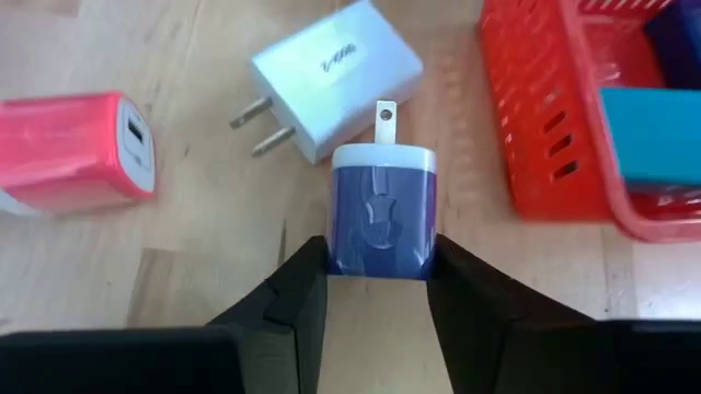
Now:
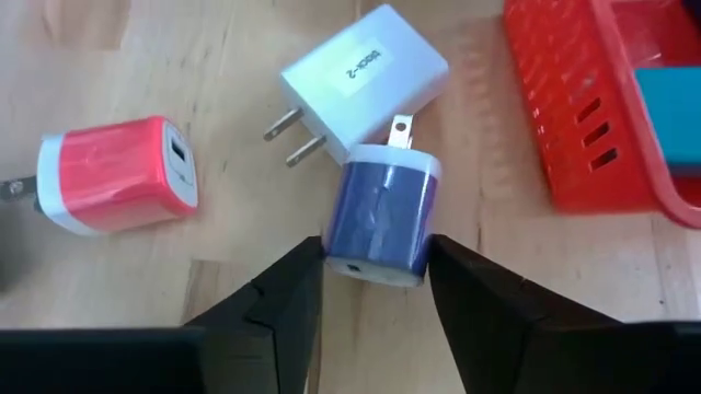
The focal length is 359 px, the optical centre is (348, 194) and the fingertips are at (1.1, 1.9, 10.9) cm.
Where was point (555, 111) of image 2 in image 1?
[523, 120]
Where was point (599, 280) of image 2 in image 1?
[553, 288]
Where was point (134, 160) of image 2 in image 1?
[84, 138]
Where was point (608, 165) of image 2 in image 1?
[568, 177]
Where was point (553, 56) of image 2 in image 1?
[524, 68]
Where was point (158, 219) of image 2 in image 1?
[108, 203]
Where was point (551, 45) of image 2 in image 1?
[523, 57]
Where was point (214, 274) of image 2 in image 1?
[167, 264]
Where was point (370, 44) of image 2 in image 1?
[347, 38]
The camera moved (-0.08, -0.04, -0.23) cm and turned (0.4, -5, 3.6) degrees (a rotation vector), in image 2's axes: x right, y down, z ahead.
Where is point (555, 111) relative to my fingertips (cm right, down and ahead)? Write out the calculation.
Match in image 1: (523, 120)
Lens distortion: small
Without the rotation = (523, 120) rotated by (-0.4, 5, -3.6) degrees = (558, 107)
Shift in y = 107 - 111 = -4 px, too small to triangulate
Depth ≈ 11.4 cm
Right of the camera = (x - centre x) × depth / focal length = (555 - 348) × 11.4 / 359 = 6.6 cm
Down from the camera = (y - centre y) × depth / focal length = (111 - 194) × 11.4 / 359 = -2.6 cm
From the fingertips = (right, down, depth) - fingertips = (6.6, -2.6, 11.4) - (1.1, 1.9, 10.9) = (5.5, -4.5, 0.5) cm
Is that point where the fingertips would close? no
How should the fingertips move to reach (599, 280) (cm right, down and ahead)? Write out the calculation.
Match in image 1: (553, 288)
Lens distortion: small
Without the rotation = (553, 288) rotated by (-0.4, 5, -3.6) degrees = (603, 281)
Shift in x = 603 - 599 = 4 px, too small to triangulate
Depth ≈ 12.4 cm
Right of the camera = (x - centre x) × depth / focal length = (599 - 348) × 12.4 / 359 = 8.7 cm
Down from the camera = (y - centre y) × depth / focal length = (280 - 194) × 12.4 / 359 = 3.0 cm
From the fingertips = (right, down, depth) - fingertips = (8.7, 3.0, 12.4) - (1.1, 1.9, 10.9) = (7.6, 1.1, 1.5) cm
Is that point where the fingertips would close? no
